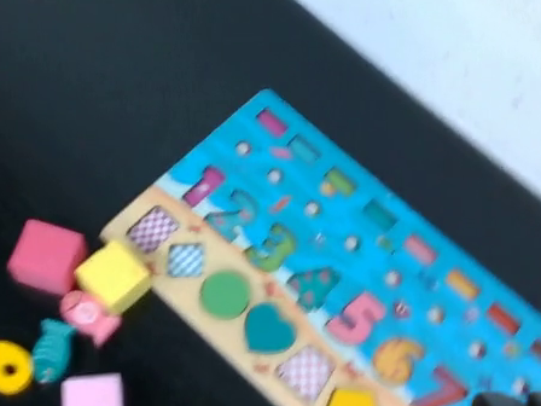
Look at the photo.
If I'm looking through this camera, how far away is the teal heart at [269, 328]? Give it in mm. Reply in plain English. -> Approximately 497 mm.
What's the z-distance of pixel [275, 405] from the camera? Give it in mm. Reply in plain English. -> I'd say 476 mm.
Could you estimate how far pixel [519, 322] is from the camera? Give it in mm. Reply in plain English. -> That's 528 mm.
